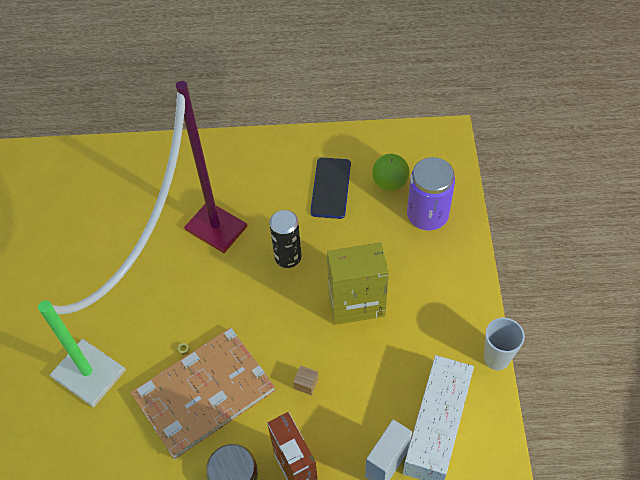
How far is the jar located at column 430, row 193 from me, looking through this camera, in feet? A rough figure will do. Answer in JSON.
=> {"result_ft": 5}
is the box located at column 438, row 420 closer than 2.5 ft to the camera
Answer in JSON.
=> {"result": false}
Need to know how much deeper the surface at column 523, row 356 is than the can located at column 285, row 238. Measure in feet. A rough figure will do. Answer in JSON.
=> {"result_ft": 3}
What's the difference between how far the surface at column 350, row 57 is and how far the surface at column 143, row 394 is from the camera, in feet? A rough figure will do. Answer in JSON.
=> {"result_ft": 5}
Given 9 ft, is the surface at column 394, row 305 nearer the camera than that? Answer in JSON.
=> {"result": true}
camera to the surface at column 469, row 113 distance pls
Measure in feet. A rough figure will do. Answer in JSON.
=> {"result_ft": 9}
